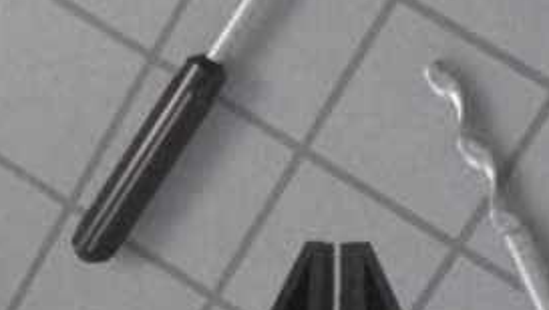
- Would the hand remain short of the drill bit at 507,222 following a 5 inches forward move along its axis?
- No
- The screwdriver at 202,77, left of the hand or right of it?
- Left
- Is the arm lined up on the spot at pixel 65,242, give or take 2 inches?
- No
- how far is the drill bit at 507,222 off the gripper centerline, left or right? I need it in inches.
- Right: 1.8 inches
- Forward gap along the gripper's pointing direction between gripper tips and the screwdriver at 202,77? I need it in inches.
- About 3.4 inches
